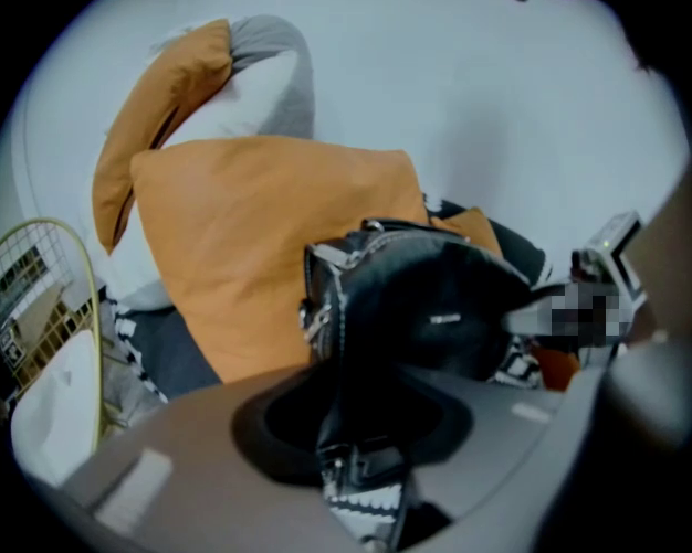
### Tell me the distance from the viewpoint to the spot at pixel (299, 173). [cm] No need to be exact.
16 cm

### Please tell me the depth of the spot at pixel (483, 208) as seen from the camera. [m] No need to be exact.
0.40 m

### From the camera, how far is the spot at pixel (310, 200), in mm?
160 mm

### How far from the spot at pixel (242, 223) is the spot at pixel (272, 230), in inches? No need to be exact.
1 in

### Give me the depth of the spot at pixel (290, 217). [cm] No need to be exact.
15 cm

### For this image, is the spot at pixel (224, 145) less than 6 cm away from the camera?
No

